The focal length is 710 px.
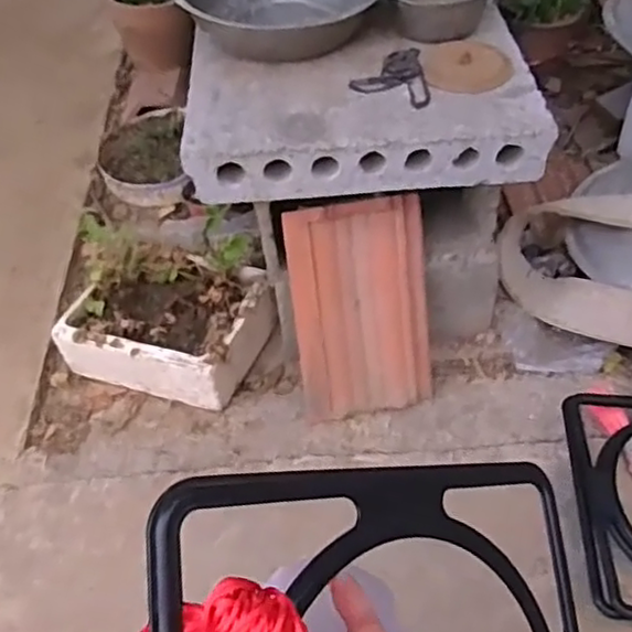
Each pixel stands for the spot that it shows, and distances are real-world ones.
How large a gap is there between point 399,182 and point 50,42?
1497 millimetres

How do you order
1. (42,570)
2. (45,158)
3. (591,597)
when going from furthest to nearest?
(45,158)
(42,570)
(591,597)

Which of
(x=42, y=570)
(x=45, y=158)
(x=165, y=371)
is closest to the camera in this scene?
(x=42, y=570)

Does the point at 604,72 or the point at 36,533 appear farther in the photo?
the point at 604,72

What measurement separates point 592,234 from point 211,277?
70.0 cm

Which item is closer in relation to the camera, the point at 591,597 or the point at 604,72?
the point at 591,597

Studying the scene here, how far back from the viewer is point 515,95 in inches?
38.64

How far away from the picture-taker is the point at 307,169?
0.95 meters

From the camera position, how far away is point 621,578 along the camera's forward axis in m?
0.90

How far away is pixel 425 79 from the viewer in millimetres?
1018

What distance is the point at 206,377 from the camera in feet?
3.63

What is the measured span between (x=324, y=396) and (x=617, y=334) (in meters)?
0.51

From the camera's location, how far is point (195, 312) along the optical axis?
1203mm

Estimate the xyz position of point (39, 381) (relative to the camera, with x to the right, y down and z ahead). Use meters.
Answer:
(-0.468, 0.113, 1.251)

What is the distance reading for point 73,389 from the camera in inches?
48.98

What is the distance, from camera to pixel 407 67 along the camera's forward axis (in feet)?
3.40

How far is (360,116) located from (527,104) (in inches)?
9.12

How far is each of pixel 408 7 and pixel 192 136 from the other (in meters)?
0.40

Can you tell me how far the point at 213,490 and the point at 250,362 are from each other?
86.2cm

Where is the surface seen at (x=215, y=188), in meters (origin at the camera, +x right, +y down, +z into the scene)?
(-0.131, -0.170, 0.969)

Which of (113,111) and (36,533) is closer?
(36,533)

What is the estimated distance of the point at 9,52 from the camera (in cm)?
205.2

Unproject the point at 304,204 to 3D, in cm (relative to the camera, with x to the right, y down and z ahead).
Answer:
(-1.3, -15.9, 103.2)
